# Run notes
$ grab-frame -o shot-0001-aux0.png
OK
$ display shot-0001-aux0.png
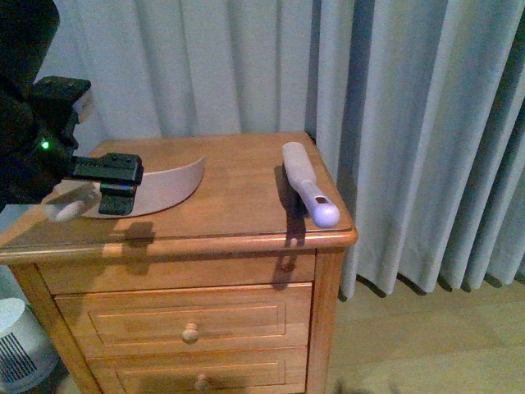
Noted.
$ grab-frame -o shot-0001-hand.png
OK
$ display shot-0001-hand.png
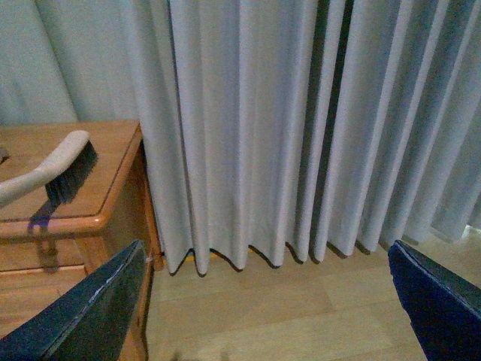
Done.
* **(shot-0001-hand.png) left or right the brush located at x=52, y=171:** left
